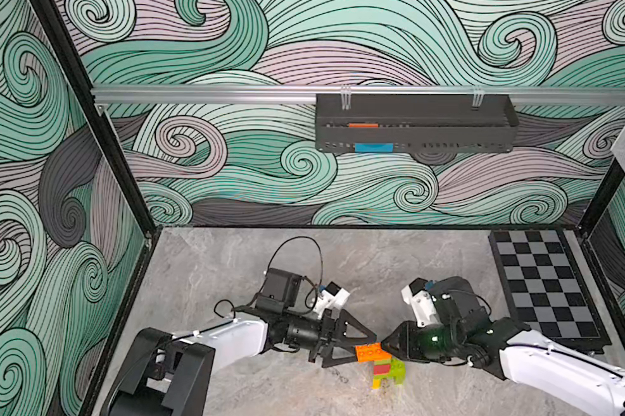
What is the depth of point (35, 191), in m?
0.832
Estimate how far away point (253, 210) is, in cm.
123.6
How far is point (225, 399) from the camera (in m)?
0.927
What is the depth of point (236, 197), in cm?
123.0
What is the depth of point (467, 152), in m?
1.112
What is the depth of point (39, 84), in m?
0.845
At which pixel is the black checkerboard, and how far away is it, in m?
(548, 287), 1.062 m
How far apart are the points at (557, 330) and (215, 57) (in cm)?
91.2
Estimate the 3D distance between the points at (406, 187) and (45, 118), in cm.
79.1
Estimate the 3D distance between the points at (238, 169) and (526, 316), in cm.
76.8
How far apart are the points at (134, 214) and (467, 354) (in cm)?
94.1
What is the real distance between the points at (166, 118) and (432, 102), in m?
0.589
